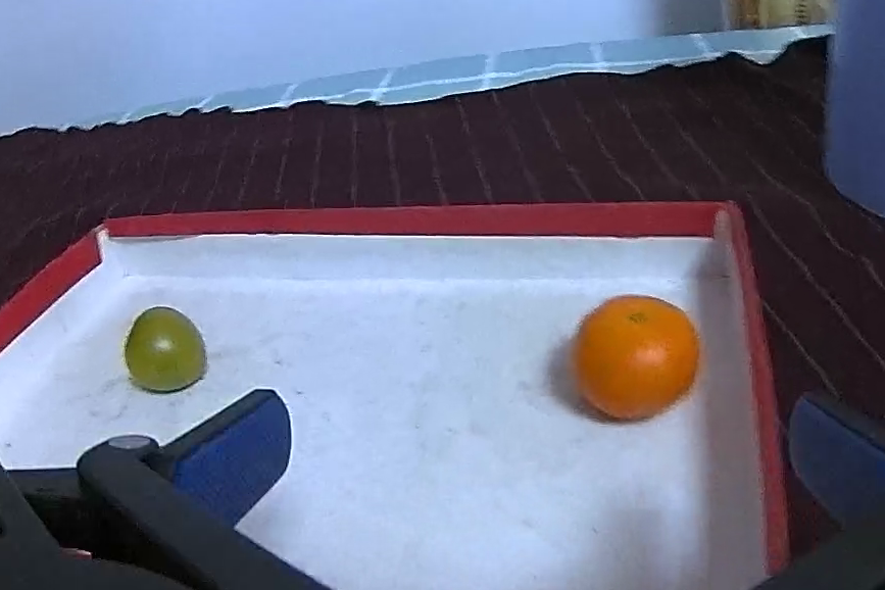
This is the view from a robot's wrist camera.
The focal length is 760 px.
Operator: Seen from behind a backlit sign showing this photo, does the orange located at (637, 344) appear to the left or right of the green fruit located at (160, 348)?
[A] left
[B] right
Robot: [A]
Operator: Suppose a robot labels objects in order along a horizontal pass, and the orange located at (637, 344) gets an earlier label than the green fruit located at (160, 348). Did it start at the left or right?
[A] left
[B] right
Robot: [B]
